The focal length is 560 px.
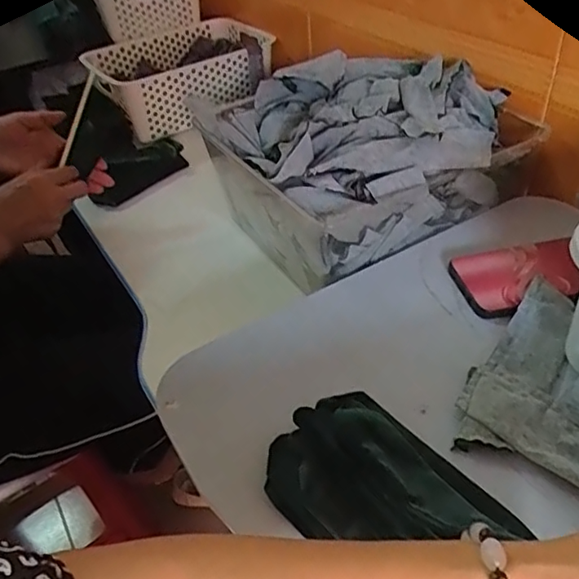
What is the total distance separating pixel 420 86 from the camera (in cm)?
59.2

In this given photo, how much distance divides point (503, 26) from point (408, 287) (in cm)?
30.8

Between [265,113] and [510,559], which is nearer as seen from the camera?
[510,559]

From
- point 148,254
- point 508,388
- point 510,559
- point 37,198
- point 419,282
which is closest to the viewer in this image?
point 510,559

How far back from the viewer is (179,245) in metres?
0.779

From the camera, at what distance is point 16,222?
0.629 metres

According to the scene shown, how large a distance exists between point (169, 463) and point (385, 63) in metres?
0.769

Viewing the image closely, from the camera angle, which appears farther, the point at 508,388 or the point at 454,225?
the point at 454,225

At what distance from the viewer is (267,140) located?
66.4 centimetres

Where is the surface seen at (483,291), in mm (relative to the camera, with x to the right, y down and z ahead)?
(178, 2, 515)

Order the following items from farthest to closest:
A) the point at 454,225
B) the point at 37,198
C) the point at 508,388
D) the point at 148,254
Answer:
the point at 148,254 → the point at 37,198 → the point at 454,225 → the point at 508,388

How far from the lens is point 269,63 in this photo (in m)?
0.960

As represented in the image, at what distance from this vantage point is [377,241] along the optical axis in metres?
0.550

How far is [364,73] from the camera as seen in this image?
2.204ft

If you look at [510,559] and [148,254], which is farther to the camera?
[148,254]

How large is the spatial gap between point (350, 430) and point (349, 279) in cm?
19.7

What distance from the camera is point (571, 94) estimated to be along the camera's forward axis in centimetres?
56.5

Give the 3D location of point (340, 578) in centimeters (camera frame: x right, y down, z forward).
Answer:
(2.4, 13.7, 26.6)

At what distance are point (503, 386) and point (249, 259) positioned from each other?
389mm

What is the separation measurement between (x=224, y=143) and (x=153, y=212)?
223 millimetres

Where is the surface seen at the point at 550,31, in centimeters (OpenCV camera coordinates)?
(25.5, -25.3, 54.9)

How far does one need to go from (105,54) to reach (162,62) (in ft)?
0.326

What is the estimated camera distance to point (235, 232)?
74.1 cm
